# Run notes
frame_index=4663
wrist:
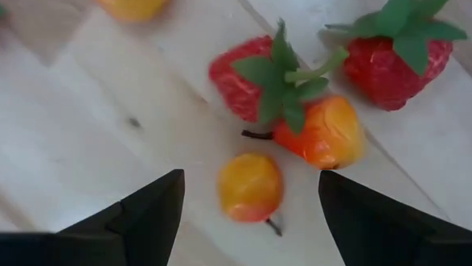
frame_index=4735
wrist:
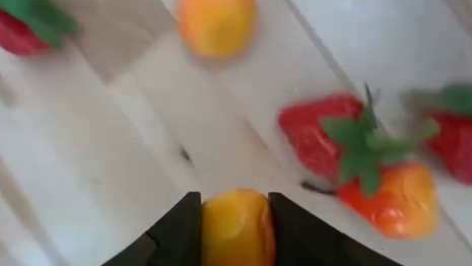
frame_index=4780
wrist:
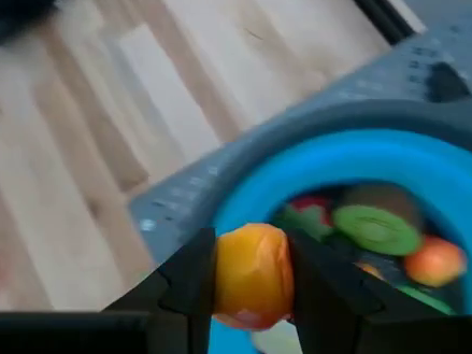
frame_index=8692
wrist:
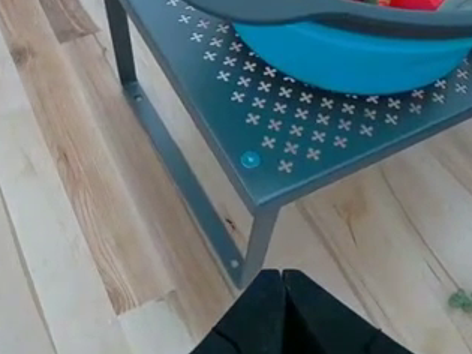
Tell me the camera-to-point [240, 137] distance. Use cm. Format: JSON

{"answer_cm": 24.3}

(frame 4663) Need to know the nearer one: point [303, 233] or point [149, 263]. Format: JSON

{"answer": "point [149, 263]"}

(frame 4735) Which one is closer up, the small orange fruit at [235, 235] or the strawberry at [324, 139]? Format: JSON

{"answer": "small orange fruit"}

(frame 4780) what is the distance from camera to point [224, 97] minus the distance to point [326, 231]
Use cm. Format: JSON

{"answer_cm": 20.6}

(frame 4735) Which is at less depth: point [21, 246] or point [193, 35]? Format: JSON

{"answer": "point [193, 35]"}

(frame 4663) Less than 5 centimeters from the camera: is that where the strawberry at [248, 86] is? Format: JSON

{"answer": false}

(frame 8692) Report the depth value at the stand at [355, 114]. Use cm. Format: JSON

{"answer_cm": 25.4}

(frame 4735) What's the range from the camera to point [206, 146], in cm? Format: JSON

{"answer_cm": 15.2}

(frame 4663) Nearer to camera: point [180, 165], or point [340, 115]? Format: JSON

{"answer": "point [340, 115]"}

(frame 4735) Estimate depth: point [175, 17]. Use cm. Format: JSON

{"answer_cm": 14.9}

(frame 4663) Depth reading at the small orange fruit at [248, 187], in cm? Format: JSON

{"answer_cm": 10.4}

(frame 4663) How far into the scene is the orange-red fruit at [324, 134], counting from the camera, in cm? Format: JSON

{"answer_cm": 9.5}

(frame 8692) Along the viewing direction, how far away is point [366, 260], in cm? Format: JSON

{"answer_cm": 35.8}

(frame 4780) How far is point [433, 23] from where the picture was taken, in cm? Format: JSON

{"answer_cm": 41.7}

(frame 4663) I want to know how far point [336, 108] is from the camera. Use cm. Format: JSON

{"answer_cm": 9.6}

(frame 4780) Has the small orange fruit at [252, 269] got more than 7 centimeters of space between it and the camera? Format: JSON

{"answer": true}

